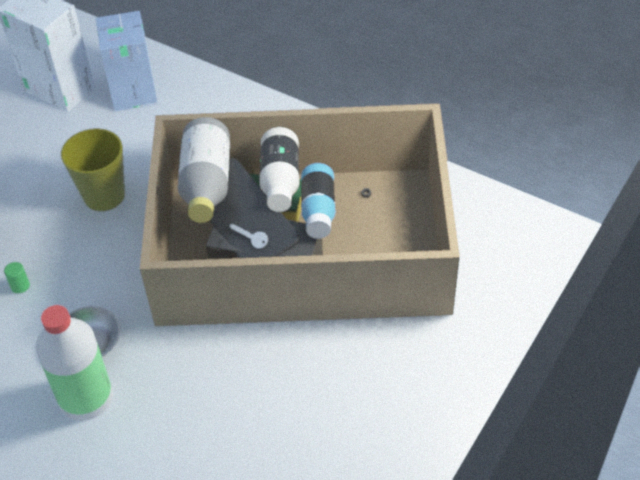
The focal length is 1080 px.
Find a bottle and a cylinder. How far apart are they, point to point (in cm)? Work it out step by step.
Bottle: at (279, 167), depth ≈ 136.6 cm
Cylinder: at (16, 277), depth ≈ 138.4 cm
Offset across the image ≈ 36.6 cm
Depth offset = 138.4 − 136.6 = 1.8 cm
Distance = √(offset across the image² + depth offset²) = √(36.6² + 1.8²) = 36.6 cm
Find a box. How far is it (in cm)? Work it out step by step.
Location: (48, 50)
Edge pixels: (14, 62), (83, 44)
Apparent span = √((83 − 14)² + (62 − 44)²) = 71 px
Real span ≈ 11.0 cm
Depth = focal length × real span ÷ apparent span = 1080 × 11.0 ÷ 71 = 167.3 cm
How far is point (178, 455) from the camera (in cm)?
125.6
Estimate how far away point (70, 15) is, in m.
1.536
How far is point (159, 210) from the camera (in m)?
1.380
